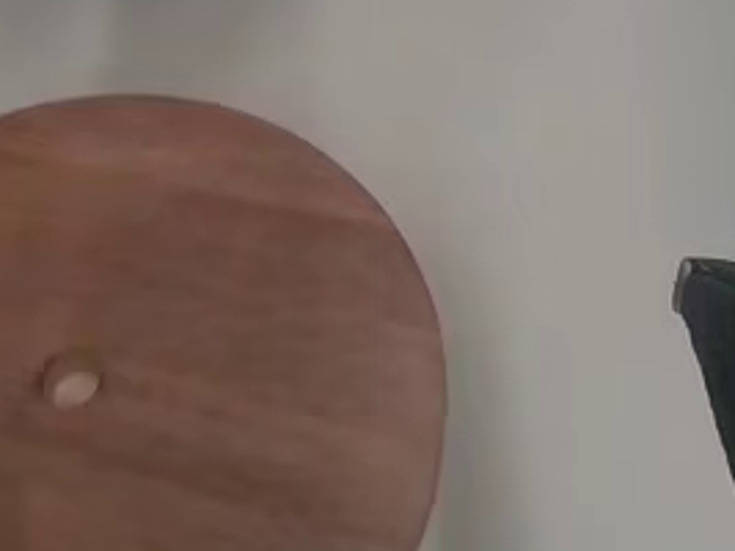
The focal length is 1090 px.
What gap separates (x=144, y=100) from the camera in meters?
0.243

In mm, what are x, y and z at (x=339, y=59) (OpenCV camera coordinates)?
(-7, -52, 258)

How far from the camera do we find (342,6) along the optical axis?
266mm

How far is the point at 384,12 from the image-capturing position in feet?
0.867

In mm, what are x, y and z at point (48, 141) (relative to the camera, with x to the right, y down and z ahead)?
(-72, -30, 238)

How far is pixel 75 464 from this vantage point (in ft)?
0.654

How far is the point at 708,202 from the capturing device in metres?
0.234

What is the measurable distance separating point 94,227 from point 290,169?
43mm

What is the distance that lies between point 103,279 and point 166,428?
0.036 m

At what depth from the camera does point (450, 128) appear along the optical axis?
246mm

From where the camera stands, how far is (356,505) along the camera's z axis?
19.5 centimetres

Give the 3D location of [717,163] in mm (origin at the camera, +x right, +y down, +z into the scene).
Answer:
(73, -24, 239)

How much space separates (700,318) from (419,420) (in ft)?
0.336

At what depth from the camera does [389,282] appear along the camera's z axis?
0.710 ft

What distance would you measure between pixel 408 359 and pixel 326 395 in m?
0.017

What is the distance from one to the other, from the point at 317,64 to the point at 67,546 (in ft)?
0.412

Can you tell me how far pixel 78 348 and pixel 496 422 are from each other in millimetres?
82

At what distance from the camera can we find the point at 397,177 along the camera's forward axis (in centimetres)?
24.0
